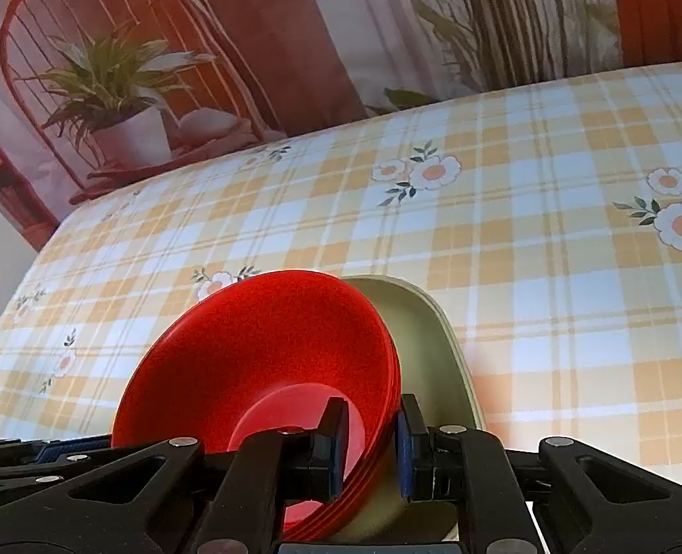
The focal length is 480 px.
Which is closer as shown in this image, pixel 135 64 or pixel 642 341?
pixel 642 341

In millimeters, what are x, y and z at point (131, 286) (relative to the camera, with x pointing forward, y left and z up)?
(404, 183, -8)

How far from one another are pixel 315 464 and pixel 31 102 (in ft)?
2.497

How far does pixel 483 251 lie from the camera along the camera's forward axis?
26.7 centimetres

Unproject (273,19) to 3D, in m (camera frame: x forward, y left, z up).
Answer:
(0.456, 0.072, 0.265)

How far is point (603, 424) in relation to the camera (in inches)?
6.92

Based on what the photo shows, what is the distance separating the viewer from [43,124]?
2.105 feet

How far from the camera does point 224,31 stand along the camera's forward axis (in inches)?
18.77

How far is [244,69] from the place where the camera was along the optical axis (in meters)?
0.513

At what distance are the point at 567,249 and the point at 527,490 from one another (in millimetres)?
194

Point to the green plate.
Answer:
[437,351]

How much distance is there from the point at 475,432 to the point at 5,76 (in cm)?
79.5

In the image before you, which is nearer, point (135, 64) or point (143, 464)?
point (143, 464)

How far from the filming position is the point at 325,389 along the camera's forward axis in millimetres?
198

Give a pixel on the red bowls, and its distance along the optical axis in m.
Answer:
[259,346], 0.205 m

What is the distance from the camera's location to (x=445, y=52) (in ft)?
1.447

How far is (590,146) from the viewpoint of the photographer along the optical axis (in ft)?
0.945

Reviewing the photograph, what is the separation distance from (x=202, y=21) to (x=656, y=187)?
0.462 metres

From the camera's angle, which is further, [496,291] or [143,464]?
[496,291]
